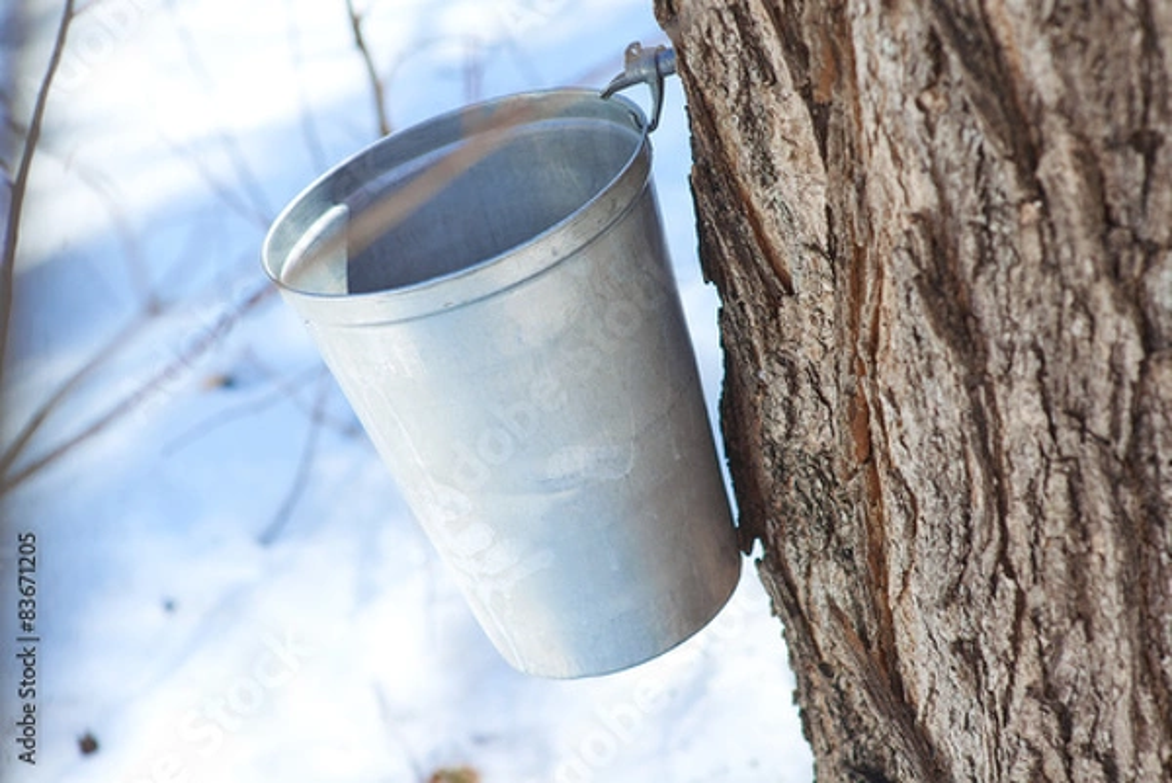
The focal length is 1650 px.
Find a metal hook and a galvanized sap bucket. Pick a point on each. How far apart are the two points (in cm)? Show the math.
Metal hook: pixel (645, 75), depth ≈ 105.6 cm
Galvanized sap bucket: pixel (522, 371), depth ≈ 103.3 cm
Difference across the image ≈ 20.6 cm
Depth difference = 105.6 - 103.3 = 2.3 cm
Straight-line distance = √(difference across the image² + depth difference²) = √(20.6² + 2.3²) = 20.7 cm
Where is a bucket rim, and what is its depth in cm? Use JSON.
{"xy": [483, 268], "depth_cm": 98.2}
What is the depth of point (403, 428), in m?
1.068
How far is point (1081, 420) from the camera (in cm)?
85.7
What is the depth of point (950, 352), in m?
0.878
